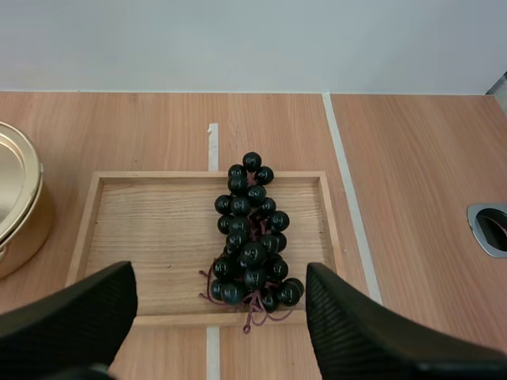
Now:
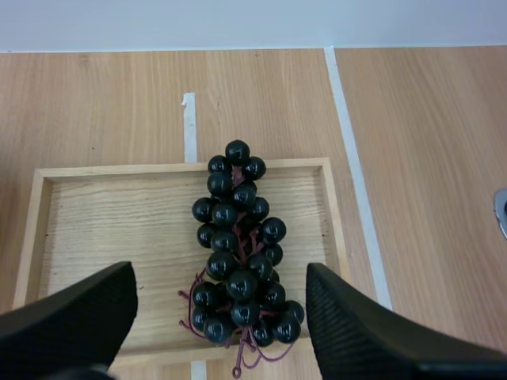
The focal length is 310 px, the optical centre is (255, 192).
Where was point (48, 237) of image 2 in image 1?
[97, 224]
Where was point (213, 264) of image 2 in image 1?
[231, 239]
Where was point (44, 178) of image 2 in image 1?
[100, 178]
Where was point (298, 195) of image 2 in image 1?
[299, 201]
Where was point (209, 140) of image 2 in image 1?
[228, 158]
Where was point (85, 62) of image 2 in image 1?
[134, 99]
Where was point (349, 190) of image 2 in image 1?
[343, 199]
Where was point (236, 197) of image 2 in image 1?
[250, 194]
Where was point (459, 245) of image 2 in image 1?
[438, 246]
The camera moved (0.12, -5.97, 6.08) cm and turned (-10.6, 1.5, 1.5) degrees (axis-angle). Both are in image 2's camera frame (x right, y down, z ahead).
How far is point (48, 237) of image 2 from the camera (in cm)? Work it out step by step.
Match in image 1: (97, 224)
Lens distortion: small
Without the rotation = (97, 224) rotated by (10.6, -1.5, -1.5) degrees = (87, 171)
Shift in y = 171 − 237 = -66 px
Pixels from centre = 171 − 192 = -21 px
Depth = (focal length × move down − pixels from centre × move ahead) / shift = (310 × (-5.97) − (-21) × 6.08) / (-66) = (-1850.7 − (-127.68)) / (-66) = -1723.02 / (-66) = 26.1 cm
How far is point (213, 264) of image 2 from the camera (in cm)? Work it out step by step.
Match in image 1: (231, 239)
Lens distortion: small
Without the rotation = (231, 239) rotated by (10.6, -1.5, -1.5) degrees = (224, 182)
Shift in y = 182 − 264 = -82 px
Pixels from centre = 182 − 192 = -10 px
Depth = (focal length × move down − pixels from centre × move ahead) / shift = (310 × (-5.97) − (-10) × 6.08) / (-82) = (-1850.7 − (-60.8)) / (-82) = -1789.9 / (-82) = 21.8 cm
